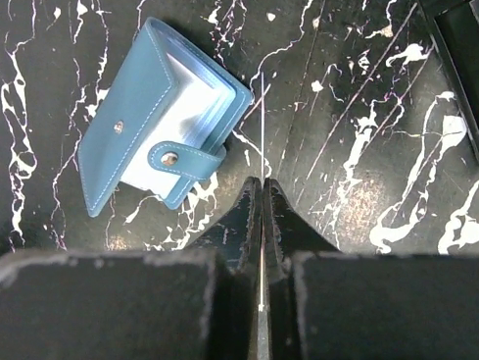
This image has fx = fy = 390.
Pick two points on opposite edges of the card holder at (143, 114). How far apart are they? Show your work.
Physical size ≈ 8.7 cm
Edge pixels: (101, 105), (216, 167)
Size in pixels = √((216 - 101)² + (167 - 105)²) = 131 px
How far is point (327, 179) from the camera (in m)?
0.240
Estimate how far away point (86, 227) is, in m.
0.308
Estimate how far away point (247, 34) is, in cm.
23.2
